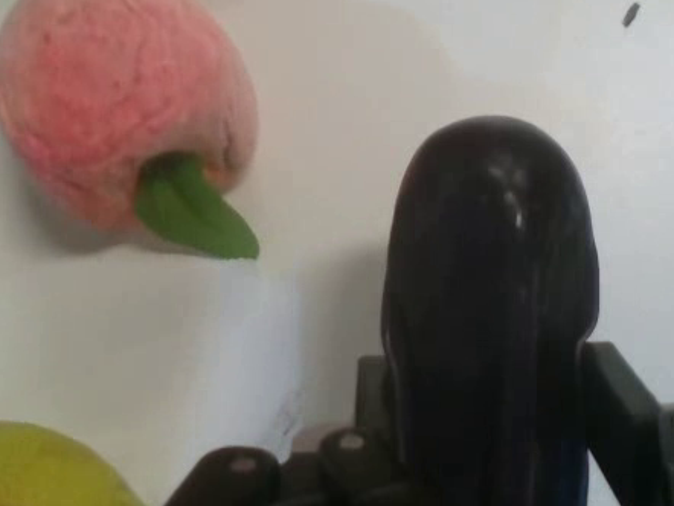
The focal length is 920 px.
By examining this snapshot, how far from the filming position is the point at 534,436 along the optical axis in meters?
0.167

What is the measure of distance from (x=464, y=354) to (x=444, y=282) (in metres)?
0.014

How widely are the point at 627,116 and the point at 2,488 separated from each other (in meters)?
0.205

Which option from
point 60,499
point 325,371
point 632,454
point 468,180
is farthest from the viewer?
point 325,371

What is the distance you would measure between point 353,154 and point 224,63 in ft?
0.185

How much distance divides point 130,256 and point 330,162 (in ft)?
0.226

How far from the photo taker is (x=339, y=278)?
28.3 cm

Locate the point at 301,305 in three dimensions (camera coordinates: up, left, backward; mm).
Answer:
(-16, 11, -283)

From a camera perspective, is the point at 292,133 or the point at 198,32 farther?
the point at 292,133

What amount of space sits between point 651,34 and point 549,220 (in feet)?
0.477

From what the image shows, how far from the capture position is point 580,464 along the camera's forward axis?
174mm

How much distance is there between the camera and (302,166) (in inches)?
11.30

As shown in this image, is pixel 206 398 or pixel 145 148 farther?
pixel 206 398

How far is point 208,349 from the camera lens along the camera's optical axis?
0.282m

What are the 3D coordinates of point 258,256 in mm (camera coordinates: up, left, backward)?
(-1, 24, -285)

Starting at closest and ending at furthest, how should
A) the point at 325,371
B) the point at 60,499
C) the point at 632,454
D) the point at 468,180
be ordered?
the point at 632,454 → the point at 468,180 → the point at 60,499 → the point at 325,371

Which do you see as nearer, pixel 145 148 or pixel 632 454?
pixel 632 454

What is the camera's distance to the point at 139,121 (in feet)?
0.763

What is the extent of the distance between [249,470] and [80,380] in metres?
0.165

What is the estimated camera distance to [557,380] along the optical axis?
0.171 metres

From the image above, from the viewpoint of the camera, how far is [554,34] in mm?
289

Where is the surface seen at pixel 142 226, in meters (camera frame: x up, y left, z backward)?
(0.008, 0.058, -0.273)

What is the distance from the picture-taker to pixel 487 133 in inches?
6.96
